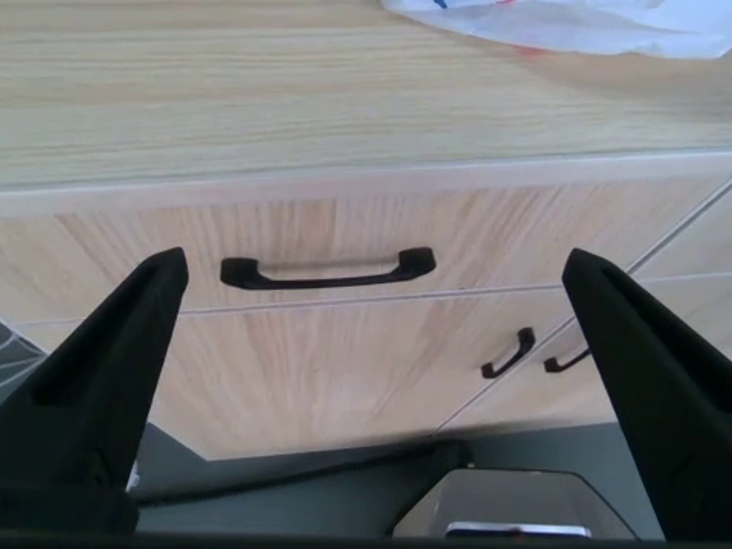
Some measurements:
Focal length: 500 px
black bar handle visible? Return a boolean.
True
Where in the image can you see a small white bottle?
Small white bottle not found
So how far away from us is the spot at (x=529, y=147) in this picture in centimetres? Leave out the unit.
25
